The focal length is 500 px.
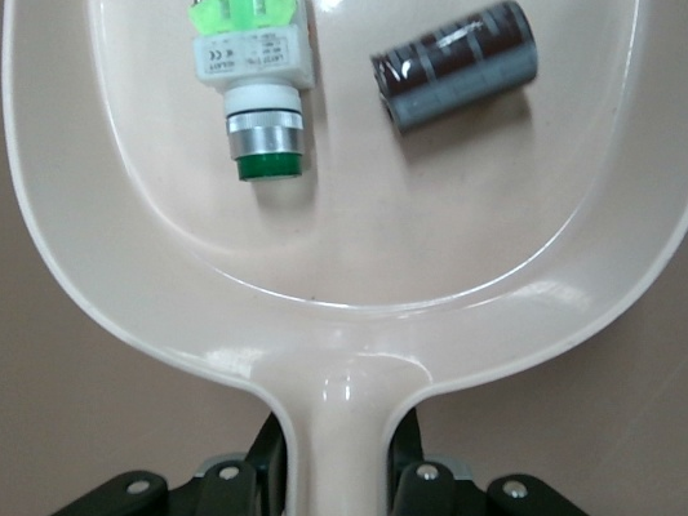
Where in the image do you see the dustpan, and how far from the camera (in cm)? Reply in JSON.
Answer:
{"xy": [356, 272], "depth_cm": 22.4}

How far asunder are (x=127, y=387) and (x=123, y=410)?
13 mm

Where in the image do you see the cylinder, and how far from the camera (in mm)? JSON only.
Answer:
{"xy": [455, 65], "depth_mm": 191}

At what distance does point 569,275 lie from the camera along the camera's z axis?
7.25 inches

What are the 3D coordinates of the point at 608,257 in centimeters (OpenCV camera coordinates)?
(9.6, 0.0, 17.5)

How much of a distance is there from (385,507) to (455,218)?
0.127 m

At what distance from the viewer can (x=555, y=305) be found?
174mm

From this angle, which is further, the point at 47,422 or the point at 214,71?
the point at 47,422

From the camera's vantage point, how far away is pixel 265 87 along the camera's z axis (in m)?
0.202

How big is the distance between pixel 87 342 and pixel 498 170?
0.236 m

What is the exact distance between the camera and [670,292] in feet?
0.781

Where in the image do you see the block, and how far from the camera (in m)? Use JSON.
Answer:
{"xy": [251, 65], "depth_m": 0.200}

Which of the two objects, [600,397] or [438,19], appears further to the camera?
[600,397]

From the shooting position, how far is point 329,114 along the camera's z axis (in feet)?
0.738

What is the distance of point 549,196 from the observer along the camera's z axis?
0.211 m

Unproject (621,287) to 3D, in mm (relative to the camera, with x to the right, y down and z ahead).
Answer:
(91, 9, 157)

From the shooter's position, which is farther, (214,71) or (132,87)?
(132,87)

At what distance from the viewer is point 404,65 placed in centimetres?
19.3

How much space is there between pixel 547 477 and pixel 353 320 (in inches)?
5.38

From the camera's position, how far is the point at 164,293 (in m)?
0.188
